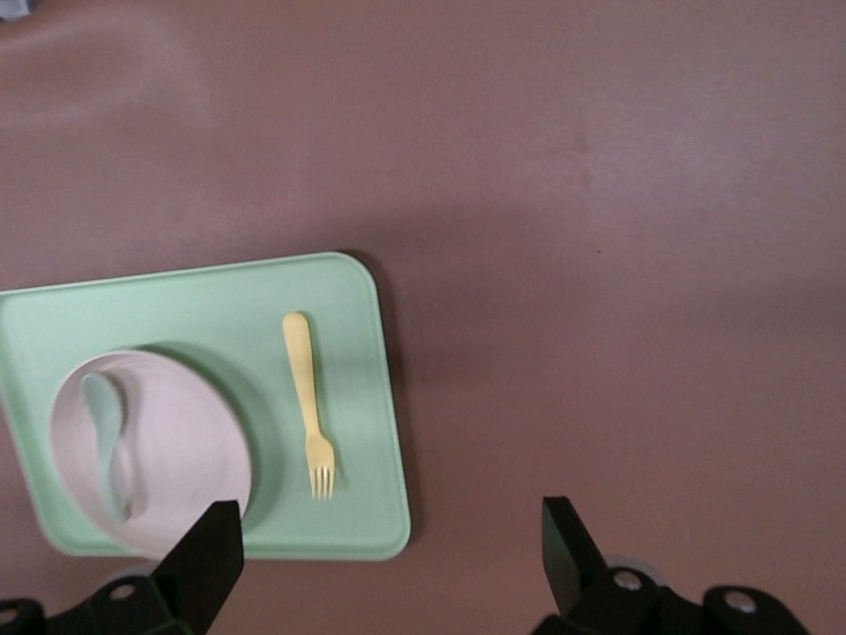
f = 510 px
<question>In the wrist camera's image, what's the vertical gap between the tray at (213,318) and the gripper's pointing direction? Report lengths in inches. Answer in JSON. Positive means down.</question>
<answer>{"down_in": -1.2}</answer>
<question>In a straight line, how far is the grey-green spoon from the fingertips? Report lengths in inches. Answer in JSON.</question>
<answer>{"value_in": 15.5}</answer>
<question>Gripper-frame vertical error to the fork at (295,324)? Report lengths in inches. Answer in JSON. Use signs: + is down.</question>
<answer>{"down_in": -1.0}</answer>
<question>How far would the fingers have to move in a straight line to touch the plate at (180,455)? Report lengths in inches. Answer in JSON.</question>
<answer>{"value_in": 14.6}</answer>
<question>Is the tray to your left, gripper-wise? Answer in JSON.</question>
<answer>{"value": true}</answer>
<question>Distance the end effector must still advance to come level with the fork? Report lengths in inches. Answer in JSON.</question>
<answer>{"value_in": 10.1}</answer>
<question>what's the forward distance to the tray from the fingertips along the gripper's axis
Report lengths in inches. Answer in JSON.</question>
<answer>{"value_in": 10.7}</answer>
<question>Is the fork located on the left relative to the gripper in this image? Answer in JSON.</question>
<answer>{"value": true}</answer>
